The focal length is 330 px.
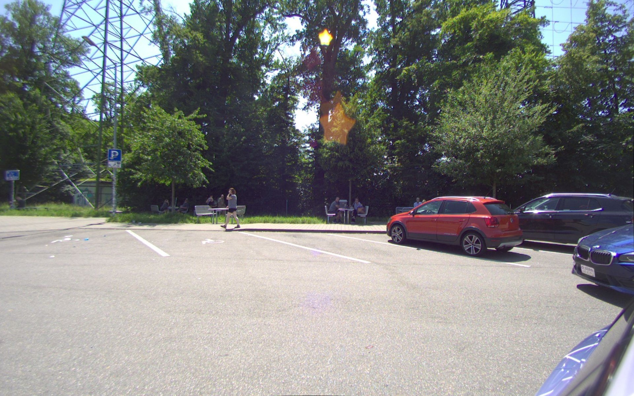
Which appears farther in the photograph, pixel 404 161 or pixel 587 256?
pixel 404 161

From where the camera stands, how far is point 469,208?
27.9 ft

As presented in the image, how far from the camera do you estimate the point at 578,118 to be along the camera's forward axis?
21.5 m

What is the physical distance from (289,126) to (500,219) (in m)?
20.8

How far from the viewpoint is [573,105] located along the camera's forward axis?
67.2 feet

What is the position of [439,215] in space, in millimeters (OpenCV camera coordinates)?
(3538, 578, 9130)

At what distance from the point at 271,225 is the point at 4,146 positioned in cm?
2777

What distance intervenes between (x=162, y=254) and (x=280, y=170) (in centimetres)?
2106

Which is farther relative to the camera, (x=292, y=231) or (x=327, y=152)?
(x=327, y=152)

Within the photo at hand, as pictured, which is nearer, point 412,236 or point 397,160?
point 412,236

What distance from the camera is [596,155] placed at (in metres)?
20.1

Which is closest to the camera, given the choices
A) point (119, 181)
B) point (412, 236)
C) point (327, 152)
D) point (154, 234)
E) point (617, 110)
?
point (412, 236)

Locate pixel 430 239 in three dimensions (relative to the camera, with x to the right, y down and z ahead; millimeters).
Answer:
(3361, 1247, 9356)

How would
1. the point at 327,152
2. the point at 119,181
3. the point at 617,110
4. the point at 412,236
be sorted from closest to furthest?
the point at 412,236
the point at 327,152
the point at 617,110
the point at 119,181

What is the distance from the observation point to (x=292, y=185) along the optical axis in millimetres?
29572

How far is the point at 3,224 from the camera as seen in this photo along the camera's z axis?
585 inches

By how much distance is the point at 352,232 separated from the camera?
1275cm

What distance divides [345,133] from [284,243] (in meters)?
10.4

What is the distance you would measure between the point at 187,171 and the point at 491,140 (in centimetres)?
1595

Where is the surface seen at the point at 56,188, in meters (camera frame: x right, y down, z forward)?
(-35.14, -0.75, 44.89)

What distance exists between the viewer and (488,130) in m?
15.7

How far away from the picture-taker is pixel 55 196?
46444 mm

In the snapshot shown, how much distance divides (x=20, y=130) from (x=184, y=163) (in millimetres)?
17537
